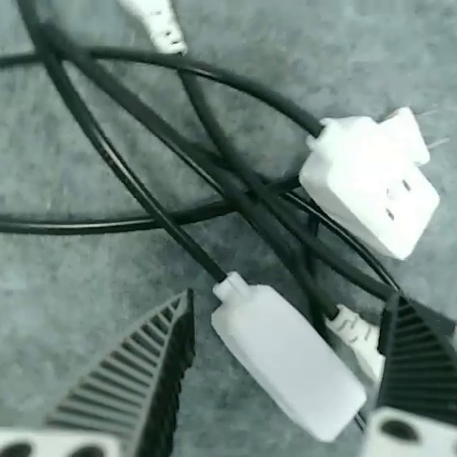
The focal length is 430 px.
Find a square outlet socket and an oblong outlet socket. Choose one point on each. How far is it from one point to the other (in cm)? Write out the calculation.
Square outlet socket: pixel (370, 186), depth ≈ 13.6 cm
Oblong outlet socket: pixel (285, 358), depth ≈ 12.3 cm
Offset across the image ≈ 5.8 cm
Depth offset = 13.6 - 12.3 = 1.3 cm
Straight-line distance = sqrt(offset across the image^2 + depth offset^2) = sqrt(5.8^2 + 1.3^2) = 5.9 cm
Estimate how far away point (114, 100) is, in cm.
13.5
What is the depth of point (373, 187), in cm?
13.7
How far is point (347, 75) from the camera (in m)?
0.156
